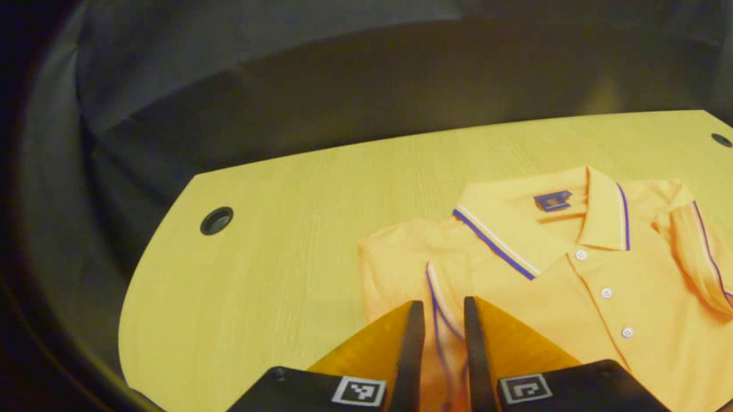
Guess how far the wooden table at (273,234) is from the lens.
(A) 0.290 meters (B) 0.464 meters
A
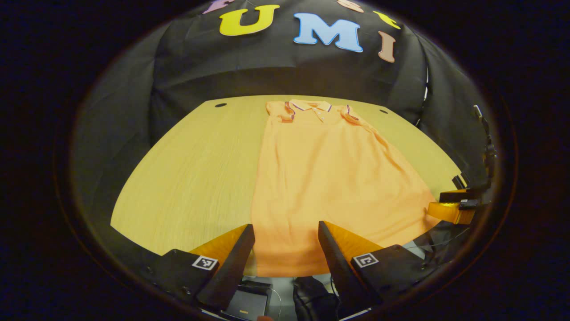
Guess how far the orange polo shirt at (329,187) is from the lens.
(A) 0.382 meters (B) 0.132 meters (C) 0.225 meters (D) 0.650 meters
C
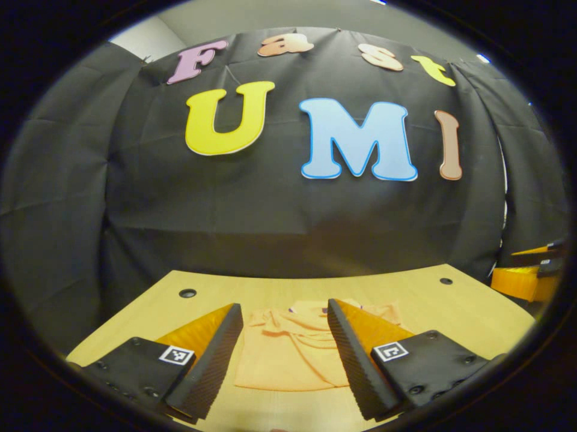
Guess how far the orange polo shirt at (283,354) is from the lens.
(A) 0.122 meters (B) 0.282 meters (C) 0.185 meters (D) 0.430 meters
B
